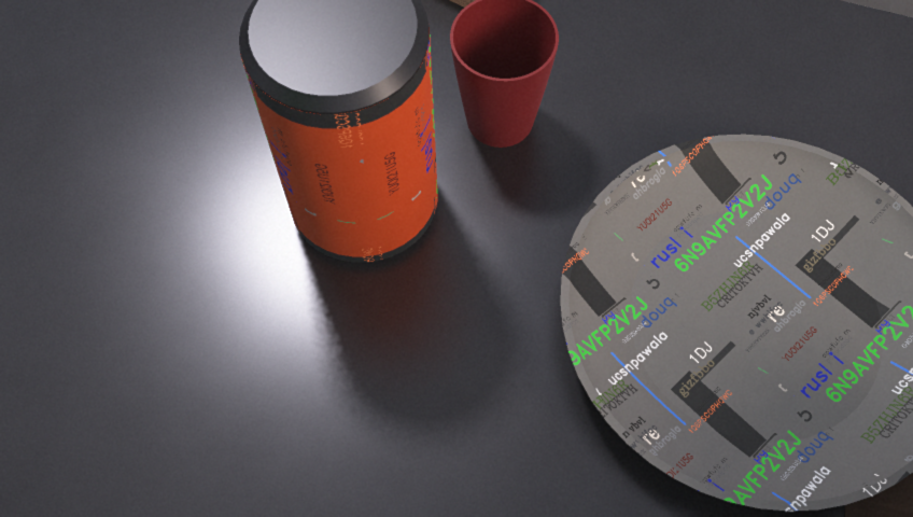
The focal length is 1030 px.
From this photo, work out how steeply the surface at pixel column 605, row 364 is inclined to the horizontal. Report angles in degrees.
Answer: roughly 28°
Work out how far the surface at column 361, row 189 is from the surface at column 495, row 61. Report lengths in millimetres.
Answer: roughly 117 mm
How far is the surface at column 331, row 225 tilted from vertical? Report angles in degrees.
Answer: roughly 0°
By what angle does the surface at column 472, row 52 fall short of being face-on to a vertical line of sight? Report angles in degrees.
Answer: roughly 83°
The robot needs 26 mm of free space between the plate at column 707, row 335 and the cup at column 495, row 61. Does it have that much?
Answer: yes
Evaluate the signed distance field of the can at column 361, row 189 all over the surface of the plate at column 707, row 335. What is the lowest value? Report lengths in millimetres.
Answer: roughly 62 mm
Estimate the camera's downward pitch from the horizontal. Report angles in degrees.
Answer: roughly 64°
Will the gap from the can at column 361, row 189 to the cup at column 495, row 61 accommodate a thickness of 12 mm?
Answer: yes
